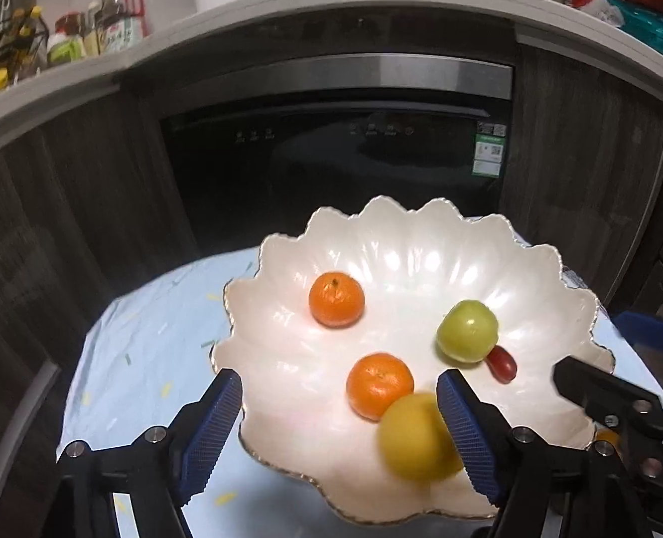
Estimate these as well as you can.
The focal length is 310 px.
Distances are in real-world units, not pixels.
Determine the distance from point (158, 167) to point (178, 435). Tell me briefly.
Answer: 610 mm
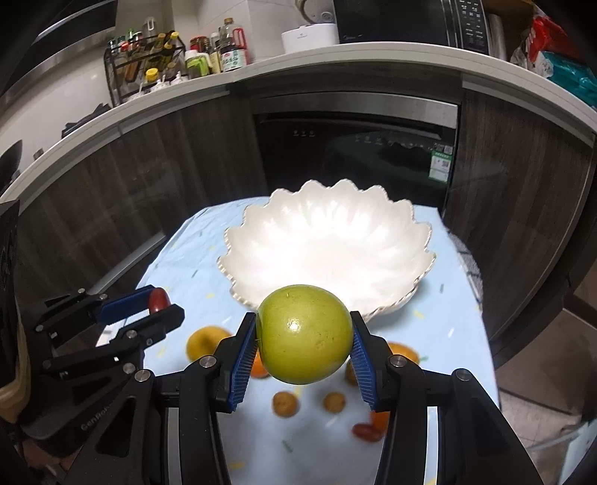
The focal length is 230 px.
Determine the distance from point (432, 328) to point (127, 269). Tell me briefly.
Answer: 733 mm
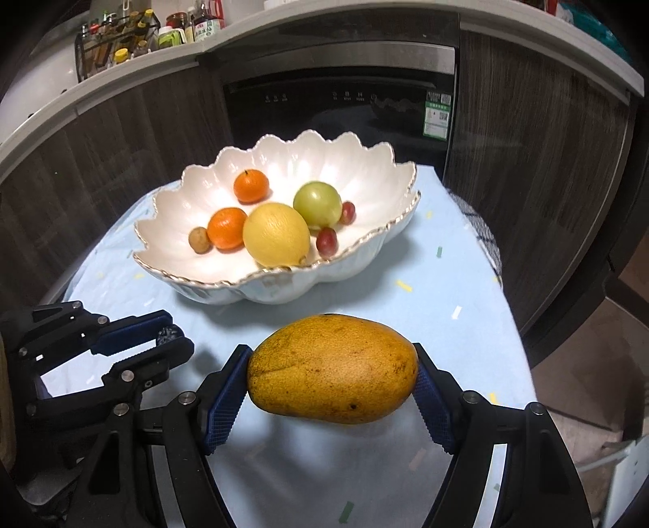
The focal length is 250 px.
Determine the distance from point (391, 230) to point (351, 220). Tell me briefly.
Answer: 93 mm
